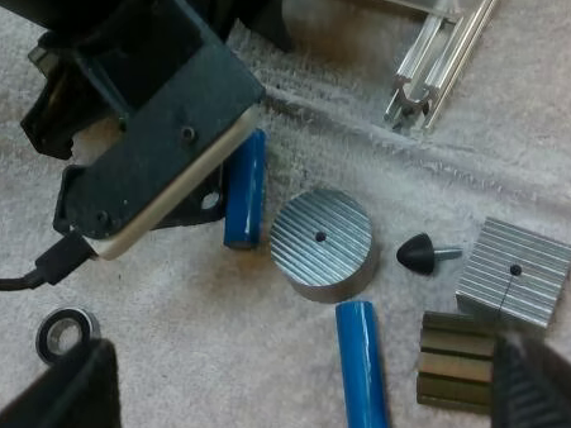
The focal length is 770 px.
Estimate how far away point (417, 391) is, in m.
0.331
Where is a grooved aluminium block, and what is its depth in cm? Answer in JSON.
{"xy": [514, 269], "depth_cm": 33.7}
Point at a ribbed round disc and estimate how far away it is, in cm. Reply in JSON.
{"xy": [320, 242], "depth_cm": 36.2}
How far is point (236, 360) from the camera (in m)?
0.376
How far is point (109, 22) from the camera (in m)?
0.283
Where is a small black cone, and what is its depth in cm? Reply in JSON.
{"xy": [414, 256], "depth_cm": 36.4}
